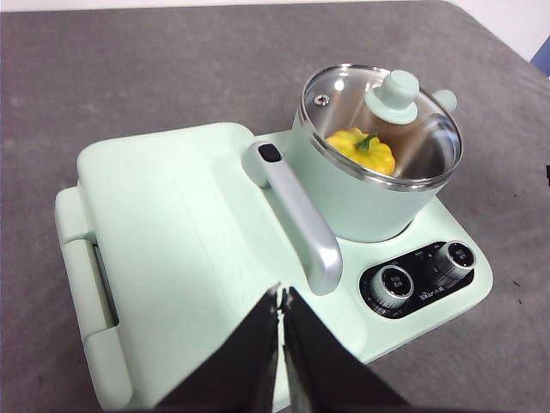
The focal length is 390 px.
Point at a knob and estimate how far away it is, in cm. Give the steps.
Pixel: (392, 286)
Opposite edges: (376, 301), (406, 272)
Span in the image = sqrt((406 - 376)**2 + (301 - 272)**2) = 42 px
Real span ~ 3.7 cm
Distance = focal length * real span / span in the image = 390 * 3.7 / 42 = 34.4 cm
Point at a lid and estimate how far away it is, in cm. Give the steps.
Pixel: (384, 102)
Opposite edges: (302, 100), (461, 148)
Span in the image = sqrt((461 - 302)**2 + (148 - 100)**2) = 166 px
Real span ~ 15.4 cm
Distance = focal length * real span / span in the image = 390 * 15.4 / 166 = 36.2 cm
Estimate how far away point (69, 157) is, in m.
0.433
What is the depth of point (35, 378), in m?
0.303
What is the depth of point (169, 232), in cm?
30.3
